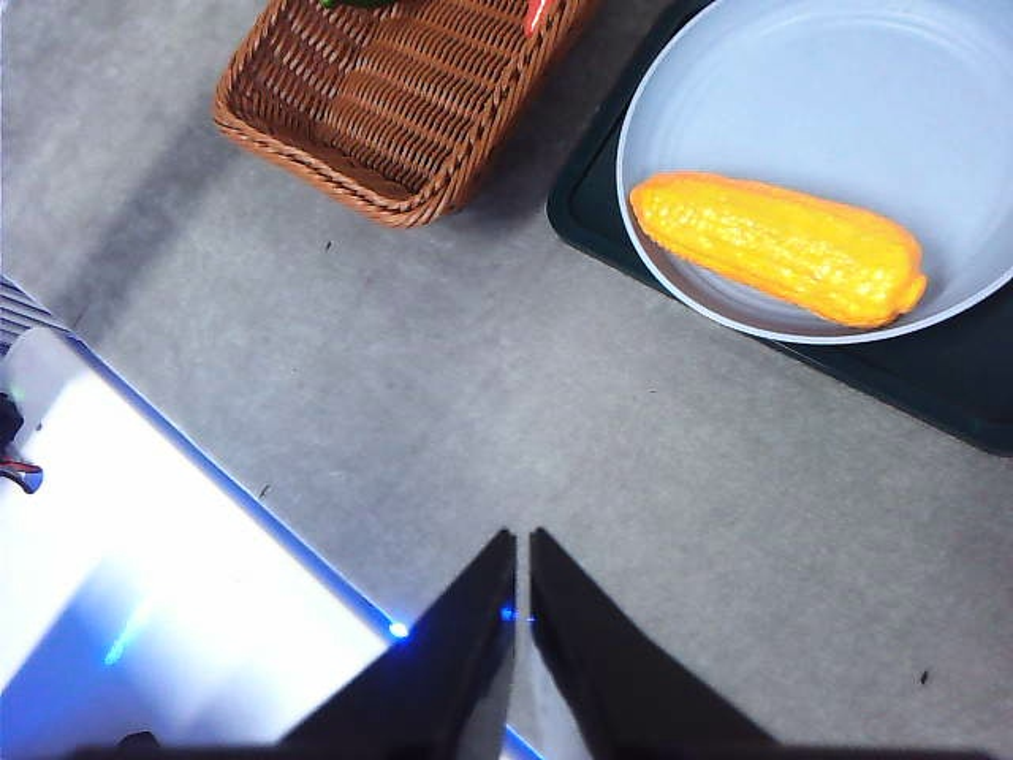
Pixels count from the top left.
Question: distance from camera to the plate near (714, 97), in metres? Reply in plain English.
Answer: The depth of the plate near (714, 97) is 0.382 metres.

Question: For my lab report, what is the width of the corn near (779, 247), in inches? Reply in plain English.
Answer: The true width of the corn near (779, 247) is 1.8 inches.

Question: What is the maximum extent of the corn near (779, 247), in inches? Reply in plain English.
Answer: The true length of the corn near (779, 247), not its pixel size, is 5.4 inches.

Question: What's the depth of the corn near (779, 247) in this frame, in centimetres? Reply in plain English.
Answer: The distance between the lens and the corn near (779, 247) is 31.2 centimetres.

